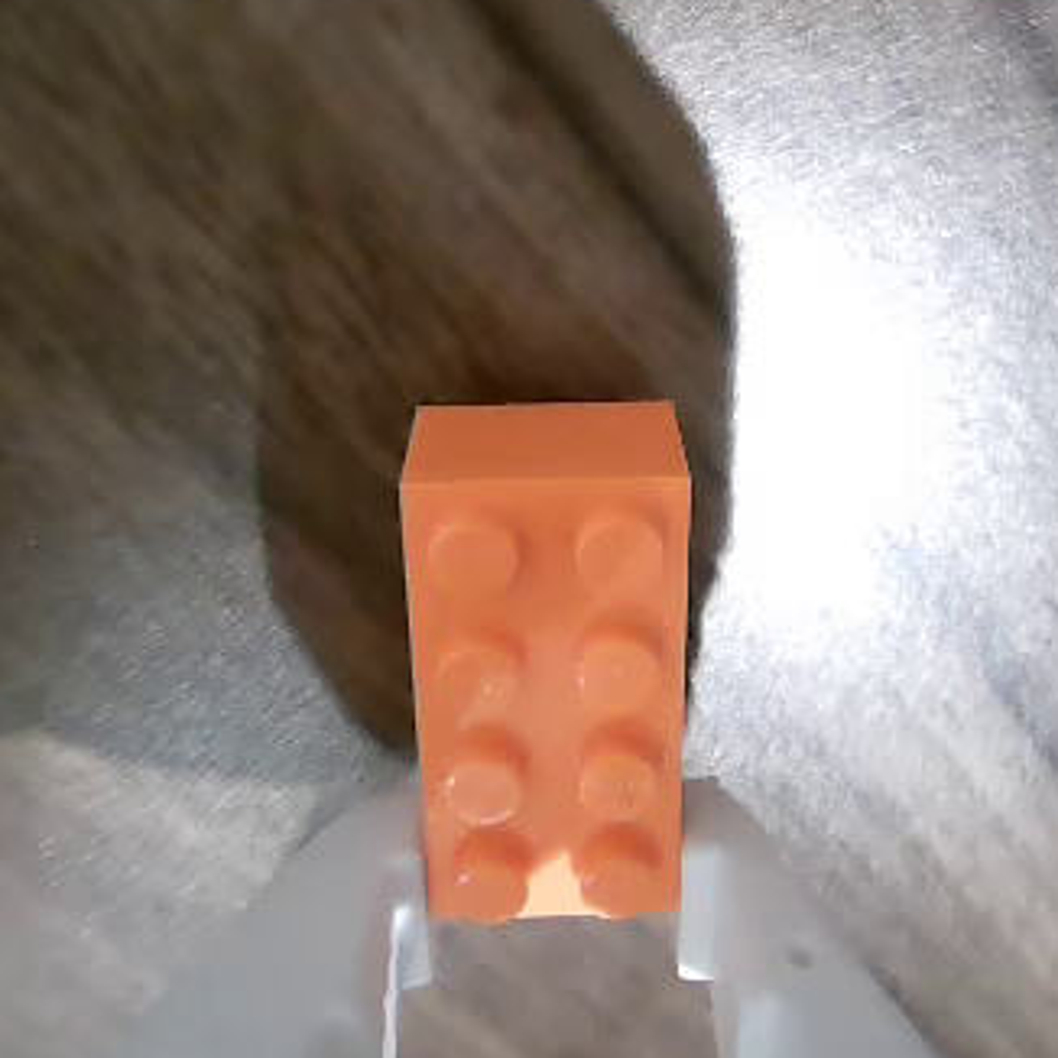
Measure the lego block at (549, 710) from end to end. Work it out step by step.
Physical size ≈ 4.0 cm
Endpoints: (544, 408), (554, 914)
Size in the image = √((554 - 544)² + (914 - 408)²) = 506 px
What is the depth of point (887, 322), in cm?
9.1
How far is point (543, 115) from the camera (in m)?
0.082
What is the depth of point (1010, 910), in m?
0.115
